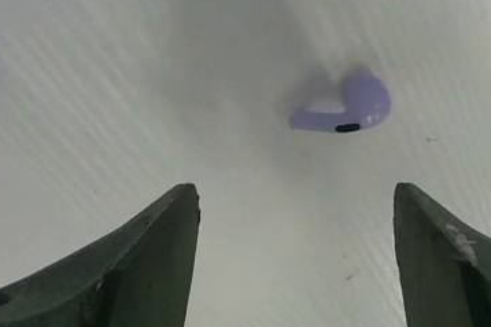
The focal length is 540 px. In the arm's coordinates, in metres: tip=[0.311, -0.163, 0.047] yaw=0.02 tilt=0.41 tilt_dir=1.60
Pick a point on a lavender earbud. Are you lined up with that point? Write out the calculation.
Lavender earbud: pixel (365, 92)
Going straight down, the gripper lands at: (294, 133)
Offset right in the image ≈ 0.023 m
Offset up in the image ≈ 0.016 m
Image right, in the arm's axes = (cos(yaw), sin(yaw)) = (cos(0.02), sin(0.02)) = (1.000, 0.020)
Image up, in the arm's axes = (-sin(yaw), cos(yaw)) = (-0.020, 1.000)
Move = offset right × image right + offset up × image up = 0.023 × (1.000, 0.020) + 0.016 × (-0.020, 1.000) = (0.023, 0.016) m
Goal = tip + move = (0.311, -0.163) + (0.023, 0.016) = (0.334, -0.147) m
Distance to move = √(0.023² + 0.016²) = 0.028 m
Lined up (within 0.02 m)? 0.028 ≥ 0.02, so no
